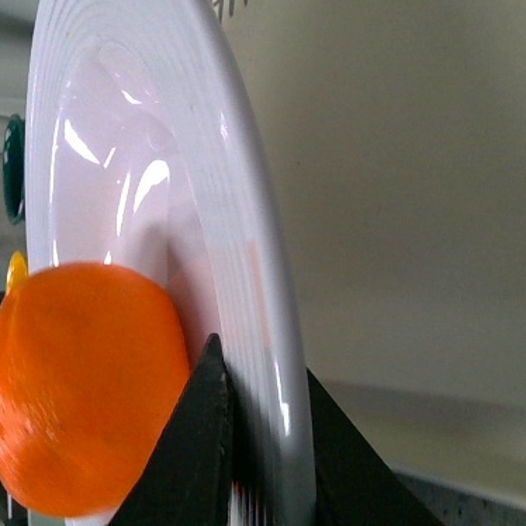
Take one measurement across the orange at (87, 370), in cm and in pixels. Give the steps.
Real size ≈ 6.5 cm
Opposite edges: (73, 515), (99, 263)
Apparent size = √((99 − 73)² + (515 − 263)²) = 253 px
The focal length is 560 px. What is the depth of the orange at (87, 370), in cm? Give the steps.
Distance = focal length × real size / apparent size = 560 × 6.5 / 253 = 14.4 cm
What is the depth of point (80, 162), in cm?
20.8
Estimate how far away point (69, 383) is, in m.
0.14
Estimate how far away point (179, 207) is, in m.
0.16
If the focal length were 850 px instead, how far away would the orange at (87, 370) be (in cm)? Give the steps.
Distance = focal length × real size / apparent size = 850 × 6.5 / 253 = 21.8 cm
